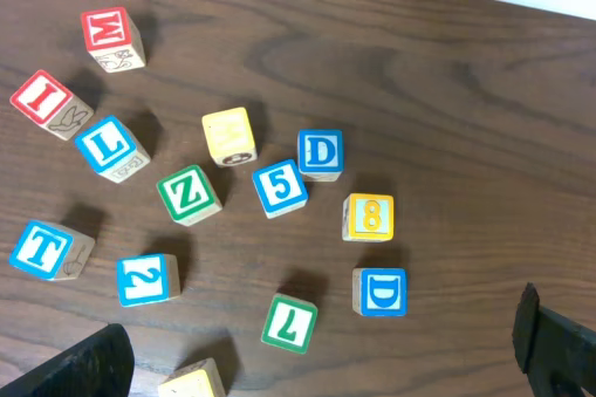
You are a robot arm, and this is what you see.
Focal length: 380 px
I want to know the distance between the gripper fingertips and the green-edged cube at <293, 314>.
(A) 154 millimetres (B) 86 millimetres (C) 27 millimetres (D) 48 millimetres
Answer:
A
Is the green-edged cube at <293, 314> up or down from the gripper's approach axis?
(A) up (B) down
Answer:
B
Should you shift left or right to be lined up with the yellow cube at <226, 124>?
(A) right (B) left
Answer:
B
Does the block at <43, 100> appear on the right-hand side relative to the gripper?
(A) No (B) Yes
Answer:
A
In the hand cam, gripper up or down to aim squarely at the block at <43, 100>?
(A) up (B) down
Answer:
A
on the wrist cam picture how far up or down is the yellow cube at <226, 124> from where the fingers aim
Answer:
Up 16 millimetres
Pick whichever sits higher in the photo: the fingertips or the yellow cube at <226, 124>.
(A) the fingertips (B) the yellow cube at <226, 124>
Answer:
B
